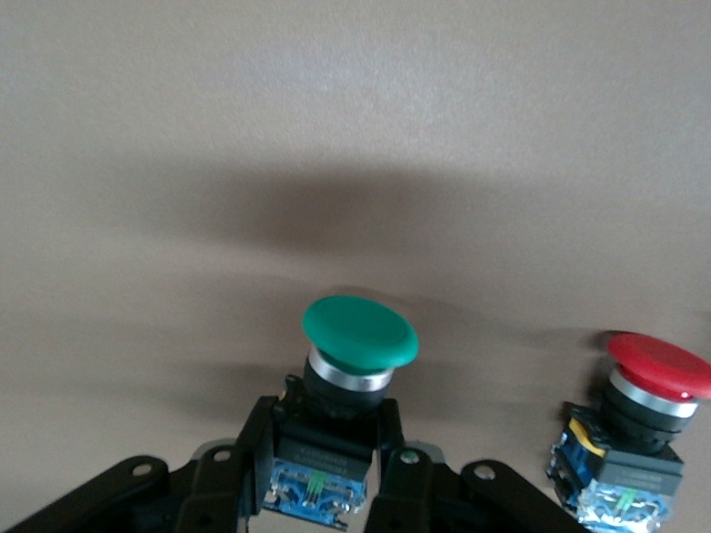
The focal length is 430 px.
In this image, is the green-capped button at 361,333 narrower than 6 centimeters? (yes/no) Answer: Yes
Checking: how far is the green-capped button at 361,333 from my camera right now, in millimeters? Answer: The green-capped button at 361,333 sits about 142 millimeters away.
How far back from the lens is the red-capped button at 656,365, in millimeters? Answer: I'd say 161 millimeters.
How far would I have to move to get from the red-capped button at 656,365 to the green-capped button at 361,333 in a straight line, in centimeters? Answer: Approximately 11.5 centimeters.
